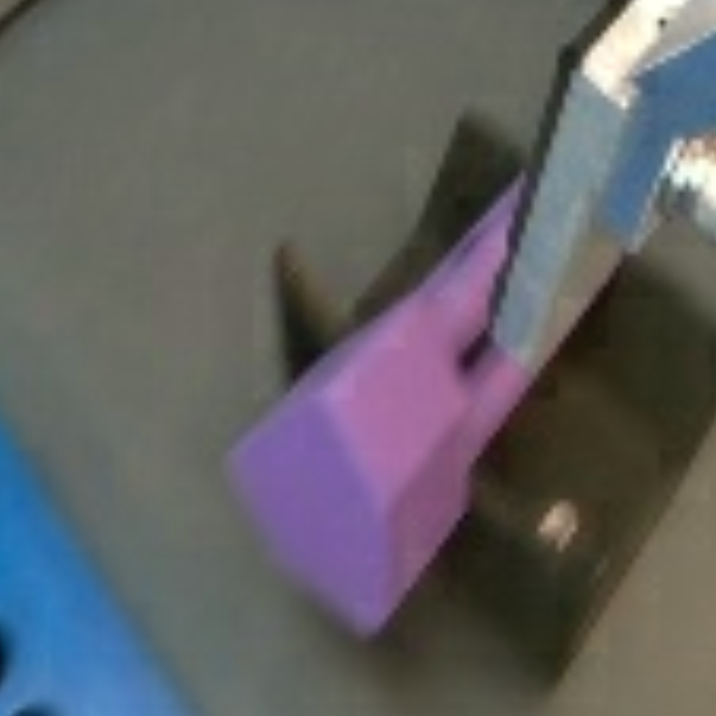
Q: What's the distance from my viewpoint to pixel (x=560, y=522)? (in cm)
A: 34.8 centimetres.
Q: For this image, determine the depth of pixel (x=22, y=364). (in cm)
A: 38.6 centimetres.
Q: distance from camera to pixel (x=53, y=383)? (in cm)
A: 38.2 centimetres.
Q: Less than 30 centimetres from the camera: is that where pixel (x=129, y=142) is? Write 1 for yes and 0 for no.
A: 0
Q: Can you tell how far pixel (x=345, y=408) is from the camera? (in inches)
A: 9.7 inches.
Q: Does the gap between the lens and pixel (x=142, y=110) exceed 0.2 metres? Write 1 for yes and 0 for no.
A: 1
